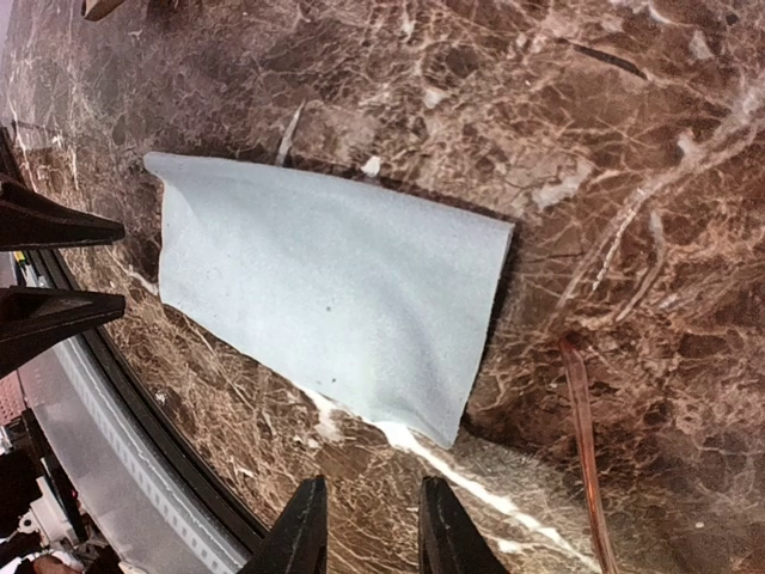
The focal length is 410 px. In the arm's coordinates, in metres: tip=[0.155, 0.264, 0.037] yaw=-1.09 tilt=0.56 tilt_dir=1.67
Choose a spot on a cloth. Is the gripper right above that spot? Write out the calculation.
Cloth: pixel (352, 286)
Going straight down, the gripper lands at: (421, 440)
Offset right in the image ≈ -0.022 m
Offset up in the image ≈ 0.046 m
Image right, in the arm's axes = (cos(yaw), sin(yaw)) = (cos(-1.09), sin(-1.09)) = (0.462, -0.887)
Image up, in the arm's axes = (-sin(yaw), cos(yaw)) = (0.887, 0.462)
Move = offset right × image right + offset up × image up = -0.022 × (0.462, -0.887) + 0.046 × (0.887, 0.462) = (0.031, 0.041) m
Goal = tip + move = (0.155, 0.264) + (0.031, 0.041) = (0.186, 0.305) m
Distance to move = √(0.031² + 0.041²) = 0.051 m
Lined up (within 0.02 m)? 0.051 ≥ 0.02, so no
